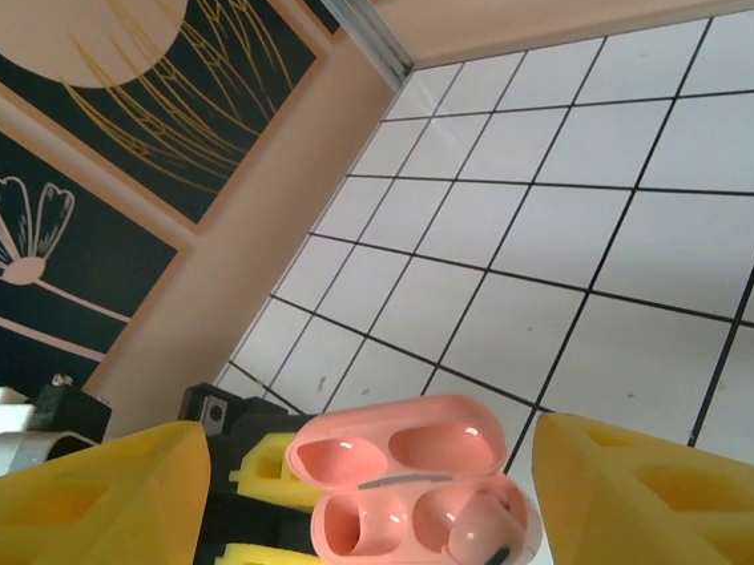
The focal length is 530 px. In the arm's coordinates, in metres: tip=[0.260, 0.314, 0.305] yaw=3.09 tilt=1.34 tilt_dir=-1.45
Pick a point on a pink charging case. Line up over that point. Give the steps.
Pink charging case: at (411, 479)
Where the gripper would land: (497, 525)
Offset right in the image ≈ -0.019 m
Offset up in the image ≈ 0.015 m
Image right, in the arm's axes = (cos(yaw), sin(yaw)) = (cos(3.09), sin(3.09)) = (-0.999, 0.052)
Image up, in the arm's axes = (-sin(yaw), cos(yaw)) = (-0.052, -0.999)
Move = offset right × image right + offset up × image up = -0.019 × (-0.999, 0.052) + 0.015 × (-0.052, -0.999) = (0.018, -0.016) m
New position = tip + move = (0.260, 0.314) + (0.018, -0.016) = (0.278, 0.298) m
Length of the move = √(0.018² + (-0.016)²) = 0.024 m
Already lined up (within 0.02 m)? 0.024 ≥ 0.02, so no
